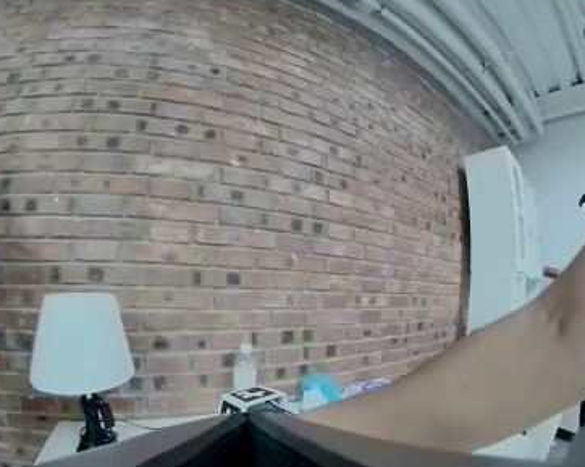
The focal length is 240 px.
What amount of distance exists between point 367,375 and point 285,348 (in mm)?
417

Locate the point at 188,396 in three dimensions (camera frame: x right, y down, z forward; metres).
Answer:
(-0.273, 0.437, 0.519)

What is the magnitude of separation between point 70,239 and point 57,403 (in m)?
0.435

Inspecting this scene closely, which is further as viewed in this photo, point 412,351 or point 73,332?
point 412,351

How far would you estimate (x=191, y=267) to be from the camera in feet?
1.932

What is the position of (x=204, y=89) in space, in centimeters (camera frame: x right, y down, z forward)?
(-24.4, -44.7, 68.8)

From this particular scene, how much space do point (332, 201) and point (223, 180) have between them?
37.3 cm

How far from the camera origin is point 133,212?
537 millimetres

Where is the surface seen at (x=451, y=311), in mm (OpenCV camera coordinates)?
(888, 378, 1222)

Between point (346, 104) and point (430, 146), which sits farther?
point (430, 146)

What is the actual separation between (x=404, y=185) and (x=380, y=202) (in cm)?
20.6

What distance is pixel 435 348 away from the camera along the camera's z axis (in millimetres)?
1119

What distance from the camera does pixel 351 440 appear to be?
65mm

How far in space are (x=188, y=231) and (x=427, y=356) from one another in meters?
1.226

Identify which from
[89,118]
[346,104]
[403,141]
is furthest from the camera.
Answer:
[403,141]

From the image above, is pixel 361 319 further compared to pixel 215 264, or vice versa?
pixel 361 319

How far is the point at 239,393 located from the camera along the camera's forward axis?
11.05 inches

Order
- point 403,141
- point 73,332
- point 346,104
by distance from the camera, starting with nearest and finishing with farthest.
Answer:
point 73,332
point 346,104
point 403,141

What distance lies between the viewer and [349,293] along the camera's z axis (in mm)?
847

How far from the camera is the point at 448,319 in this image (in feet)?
3.934

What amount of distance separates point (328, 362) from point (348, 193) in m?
0.599

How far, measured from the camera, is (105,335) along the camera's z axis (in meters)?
0.332

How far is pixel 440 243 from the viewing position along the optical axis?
120.1cm
